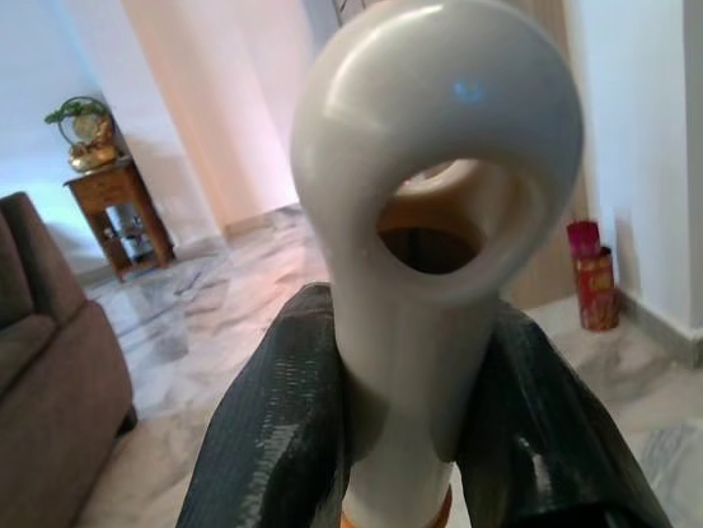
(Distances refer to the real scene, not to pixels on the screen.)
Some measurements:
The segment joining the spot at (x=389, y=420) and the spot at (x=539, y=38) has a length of five centimetres.
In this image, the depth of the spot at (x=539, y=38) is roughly six centimetres.
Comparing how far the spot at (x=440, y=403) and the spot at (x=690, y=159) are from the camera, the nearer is the spot at (x=440, y=403).
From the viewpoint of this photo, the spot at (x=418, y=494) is nine centimetres away.
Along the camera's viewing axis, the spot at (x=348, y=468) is eight centimetres out.
